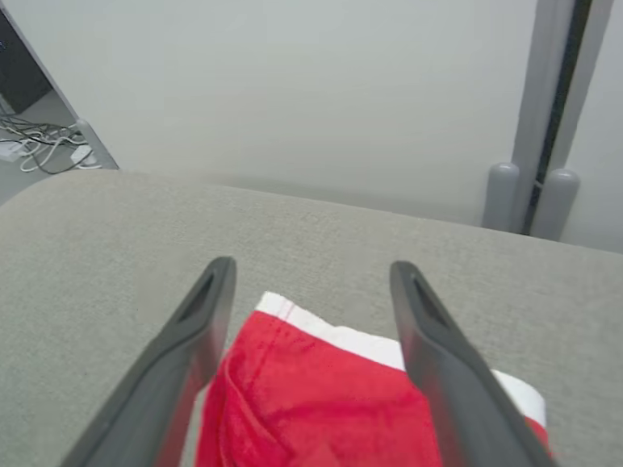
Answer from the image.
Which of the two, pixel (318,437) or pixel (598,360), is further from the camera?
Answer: Farther: pixel (598,360)
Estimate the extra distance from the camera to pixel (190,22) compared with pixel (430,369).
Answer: Pixel (190,22) is farther by 55.6 cm.
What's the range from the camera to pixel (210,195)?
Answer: 43.5 cm, roughly.
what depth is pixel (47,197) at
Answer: 50.5 cm or so.
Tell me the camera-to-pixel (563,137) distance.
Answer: Depth: 47.9 cm.
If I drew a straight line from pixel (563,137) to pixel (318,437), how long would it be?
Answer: Around 48.0 cm.
